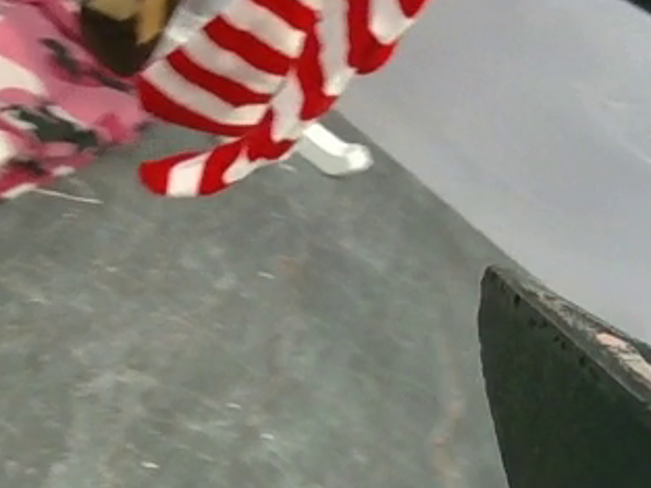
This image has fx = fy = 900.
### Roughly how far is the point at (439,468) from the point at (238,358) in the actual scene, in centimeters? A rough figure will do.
14 cm

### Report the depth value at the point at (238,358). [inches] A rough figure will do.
21 in

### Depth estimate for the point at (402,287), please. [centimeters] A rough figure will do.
69 cm

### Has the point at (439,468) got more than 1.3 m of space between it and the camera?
nope

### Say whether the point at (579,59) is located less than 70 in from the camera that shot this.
yep

